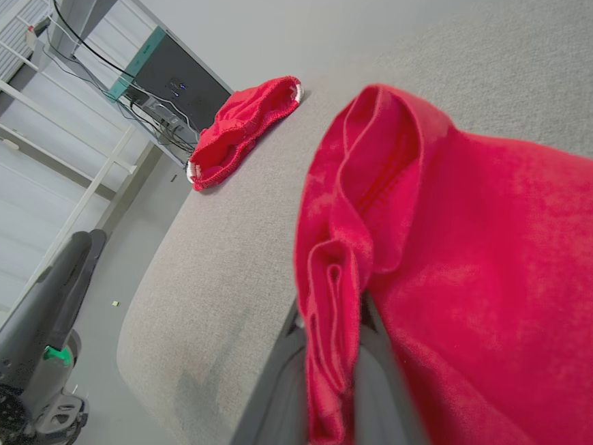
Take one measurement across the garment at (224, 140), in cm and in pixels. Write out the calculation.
Real span ≈ 18.8 cm
Edges: (188, 178), (289, 76)
Span in the image = √((289 - 188)² + (178 - 76)²) = 144 px
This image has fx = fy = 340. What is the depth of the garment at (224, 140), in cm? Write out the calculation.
Distance = focal length × real span / span in the image = 340 × 18.8 / 144 = 44.4 cm
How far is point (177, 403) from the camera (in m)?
0.312
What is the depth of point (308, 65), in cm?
82.8
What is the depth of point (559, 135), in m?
0.179
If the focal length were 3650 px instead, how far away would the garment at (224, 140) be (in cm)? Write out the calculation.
Distance = focal length × real span / span in the image = 3650 × 18.8 / 144 = 476.5 cm
